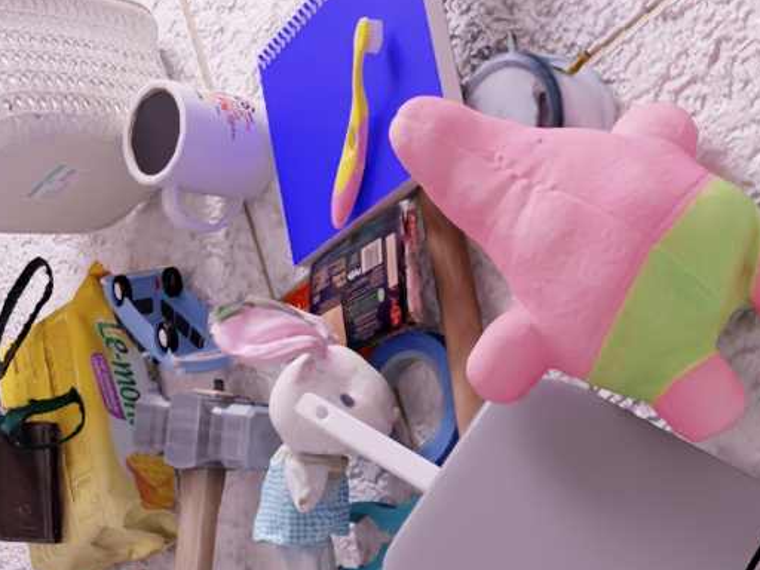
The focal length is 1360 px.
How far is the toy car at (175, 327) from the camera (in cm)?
103.7
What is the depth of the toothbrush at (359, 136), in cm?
85.6
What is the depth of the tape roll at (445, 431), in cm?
88.0
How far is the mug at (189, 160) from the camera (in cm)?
99.1
